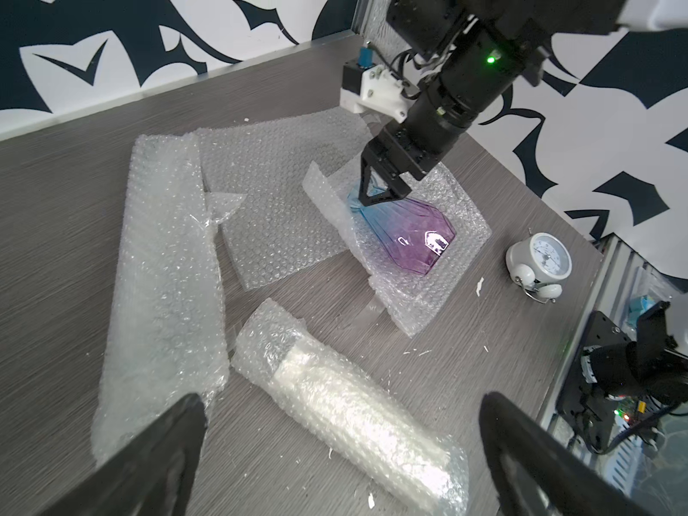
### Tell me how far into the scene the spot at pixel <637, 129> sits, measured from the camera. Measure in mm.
About 499mm from the camera.

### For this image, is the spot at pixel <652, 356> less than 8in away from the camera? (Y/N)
N.

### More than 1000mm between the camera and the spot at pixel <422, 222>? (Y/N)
N.

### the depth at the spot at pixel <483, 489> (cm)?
About 33.7cm from the camera.

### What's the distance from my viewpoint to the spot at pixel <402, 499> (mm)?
Around 274mm.

